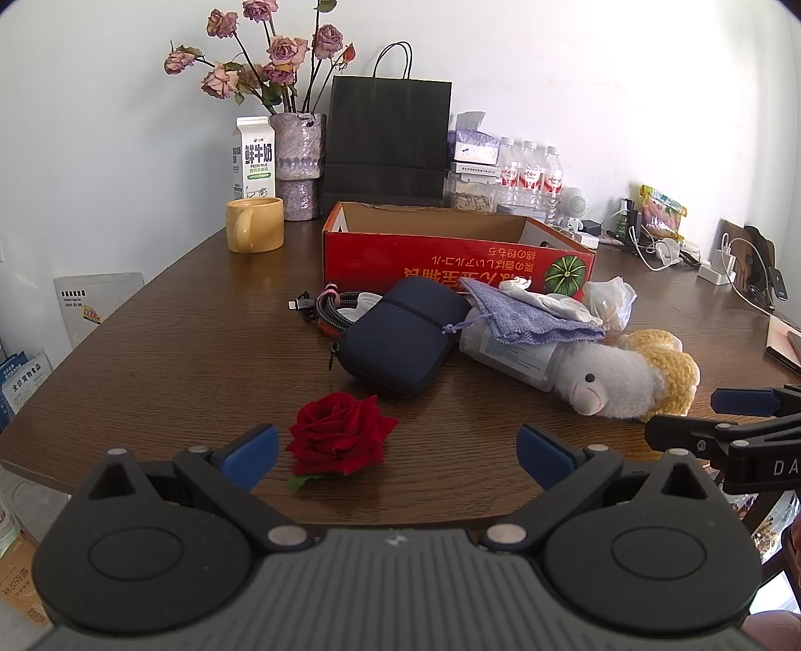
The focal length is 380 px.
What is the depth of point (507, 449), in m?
0.223
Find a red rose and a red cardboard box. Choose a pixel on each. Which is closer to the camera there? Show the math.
Red rose: pixel (340, 432), depth ≈ 18.5 cm
Red cardboard box: pixel (371, 245), depth ≈ 39.0 cm
Comparison: 18.5 < 39.0
Closer: red rose
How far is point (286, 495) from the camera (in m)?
0.181
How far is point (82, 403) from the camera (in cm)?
21.3
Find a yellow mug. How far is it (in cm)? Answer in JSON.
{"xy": [254, 222], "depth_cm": 52.3}
